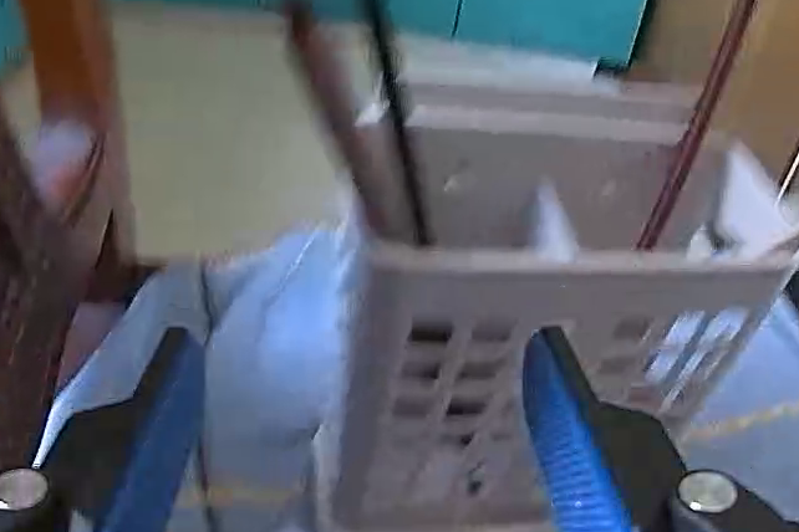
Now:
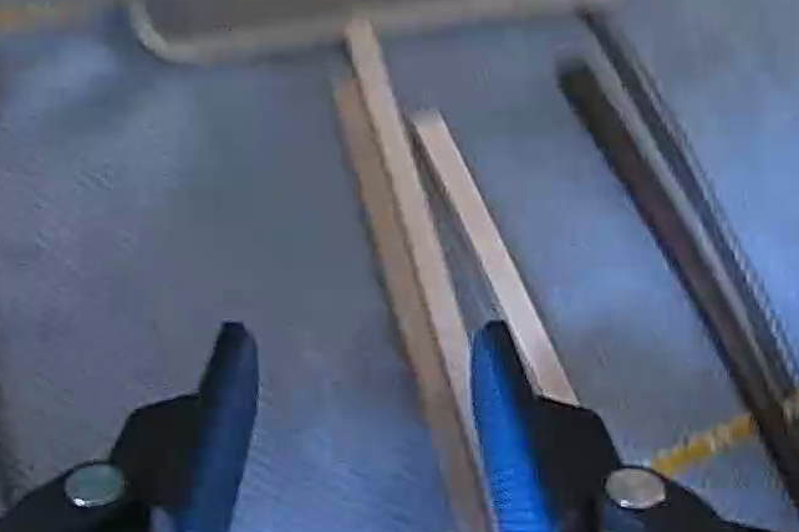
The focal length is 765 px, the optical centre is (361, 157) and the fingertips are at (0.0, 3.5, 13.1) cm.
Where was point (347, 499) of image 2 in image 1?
out of view
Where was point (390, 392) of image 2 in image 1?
out of view
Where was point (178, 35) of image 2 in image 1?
[350, 531]
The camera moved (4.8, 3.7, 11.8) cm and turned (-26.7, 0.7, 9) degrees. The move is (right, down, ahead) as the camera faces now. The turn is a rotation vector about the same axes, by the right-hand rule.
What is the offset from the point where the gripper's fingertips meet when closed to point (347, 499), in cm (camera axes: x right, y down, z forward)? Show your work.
In image 1: out of view, so can't triangulate
Depth ≈ 12.9 cm
Right of the camera ≈ -0.2 cm
Down from the camera ≈ 6.2 cm
Offset = (right, down, depth) - fingertips = (-0.2, 6.2, 12.9) - (0.0, 3.5, 13.1) = (-0.2, 2.7, -0.2) cm
Between the fingers? no
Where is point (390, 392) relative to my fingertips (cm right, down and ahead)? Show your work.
In image 1: out of view, so can't triangulate
Depth ≈ 14.0 cm
Right of the camera ≈ 0.6 cm
Down from the camera ≈ 4.5 cm
Offset = (right, down, depth) - fingertips = (0.6, 4.5, 14.0) - (0.0, 3.5, 13.1) = (0.6, 1.0, 0.9) cm
Between the fingers? maybe
